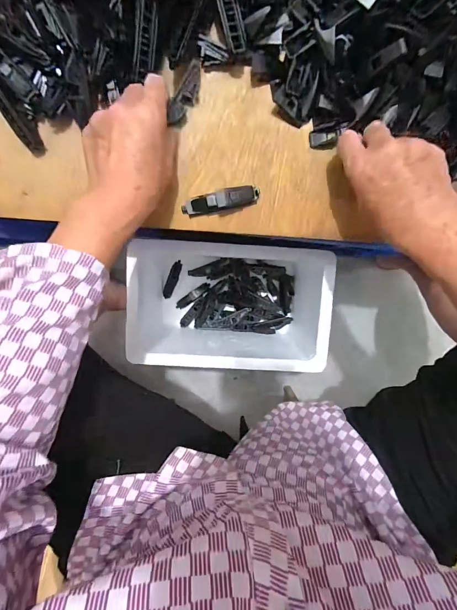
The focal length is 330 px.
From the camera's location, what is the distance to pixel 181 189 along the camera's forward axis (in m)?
0.35

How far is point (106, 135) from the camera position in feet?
0.89

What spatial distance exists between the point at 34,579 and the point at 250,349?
1.271ft

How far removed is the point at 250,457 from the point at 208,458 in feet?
0.14

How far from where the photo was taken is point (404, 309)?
26.07 inches

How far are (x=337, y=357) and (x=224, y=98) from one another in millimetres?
554

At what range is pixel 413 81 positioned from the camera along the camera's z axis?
31.5cm

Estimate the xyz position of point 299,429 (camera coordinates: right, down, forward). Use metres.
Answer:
(0.094, 0.163, 0.429)

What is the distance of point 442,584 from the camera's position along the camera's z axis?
0.596ft

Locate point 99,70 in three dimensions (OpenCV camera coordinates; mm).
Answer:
(-122, -220, 308)

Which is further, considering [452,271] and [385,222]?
[385,222]

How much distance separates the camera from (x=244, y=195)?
1.138 ft

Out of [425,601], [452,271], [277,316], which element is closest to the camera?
[425,601]

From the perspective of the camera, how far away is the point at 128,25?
293mm

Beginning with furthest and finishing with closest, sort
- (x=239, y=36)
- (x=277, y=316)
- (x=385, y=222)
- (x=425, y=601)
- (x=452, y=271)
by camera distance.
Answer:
(x=277, y=316) → (x=239, y=36) → (x=385, y=222) → (x=452, y=271) → (x=425, y=601)

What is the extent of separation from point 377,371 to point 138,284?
0.52m

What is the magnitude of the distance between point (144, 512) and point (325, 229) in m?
0.35

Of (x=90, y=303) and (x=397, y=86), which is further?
(x=397, y=86)

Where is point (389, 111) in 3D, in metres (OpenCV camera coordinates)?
(0.161, -0.192, 0.326)

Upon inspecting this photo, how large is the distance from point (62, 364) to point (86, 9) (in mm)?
307

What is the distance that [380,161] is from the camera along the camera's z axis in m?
0.28

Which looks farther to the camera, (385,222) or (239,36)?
(239,36)

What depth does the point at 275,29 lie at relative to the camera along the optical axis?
31.6 centimetres
